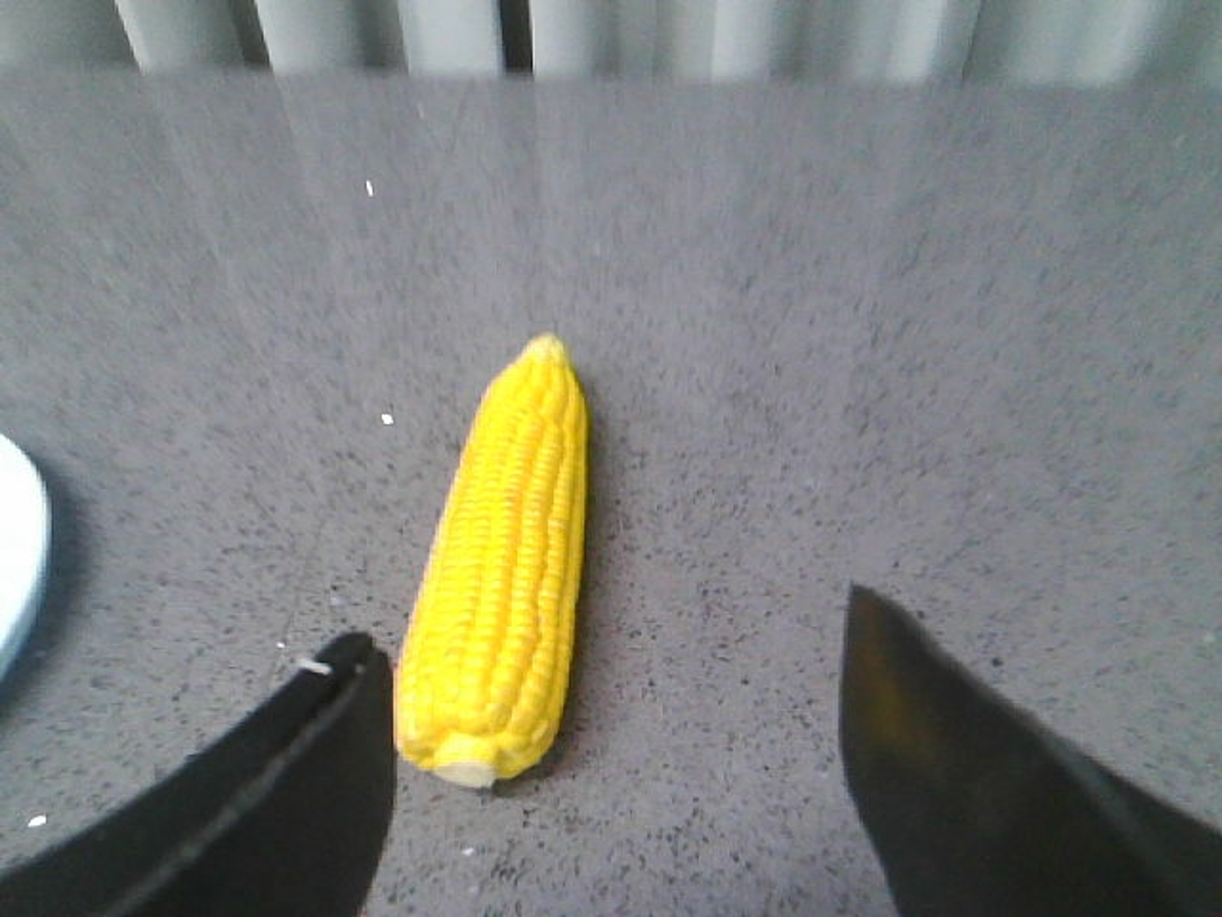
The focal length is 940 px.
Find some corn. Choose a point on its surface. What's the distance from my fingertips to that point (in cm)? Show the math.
Where the fingertips would meet: at (629, 694), depth ~ 11.7 cm
Corn: at (482, 682), depth ~ 25.7 cm
Forward = object depth - fingertip depth = 25.7 - 11.7 = 14.0 cm
Right of the fingertips ~ -3.7 cm
Down from the fingertips ~ 3.5 cm
Straight-line distance = sqrt(forward**2 + right**2 + down**2) = sqrt(14.0**2 + (-3.7)**2 + 3.5**2) = 14.9 cm
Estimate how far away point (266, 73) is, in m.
0.604
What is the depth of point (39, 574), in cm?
31.9
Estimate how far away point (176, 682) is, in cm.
30.9
